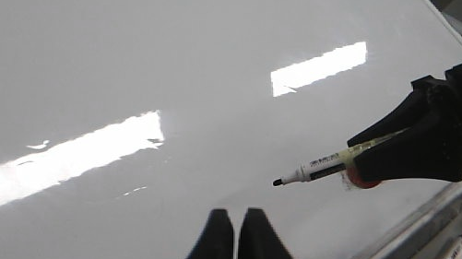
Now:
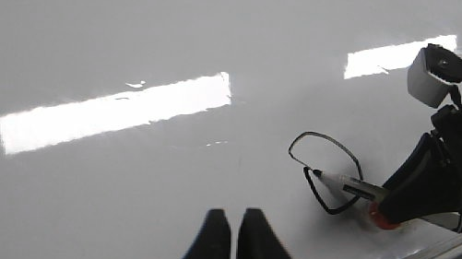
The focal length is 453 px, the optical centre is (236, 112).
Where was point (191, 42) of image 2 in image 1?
[95, 92]
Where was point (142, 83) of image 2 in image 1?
[46, 142]
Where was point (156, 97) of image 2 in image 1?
[64, 154]
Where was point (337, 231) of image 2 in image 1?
hidden
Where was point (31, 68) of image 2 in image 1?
out of view
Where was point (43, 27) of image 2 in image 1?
out of view
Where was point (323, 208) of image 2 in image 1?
hidden
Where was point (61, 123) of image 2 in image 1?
out of view
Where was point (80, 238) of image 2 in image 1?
out of view
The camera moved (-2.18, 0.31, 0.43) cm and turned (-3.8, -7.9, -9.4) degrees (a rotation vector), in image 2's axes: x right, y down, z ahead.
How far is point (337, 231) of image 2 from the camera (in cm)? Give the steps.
Same point in image 1: hidden, so can't triangulate
Depth ≈ 41.1 cm
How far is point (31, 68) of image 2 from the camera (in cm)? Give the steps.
Same point in image 1: out of view, so can't triangulate
Depth ≈ 35.4 cm
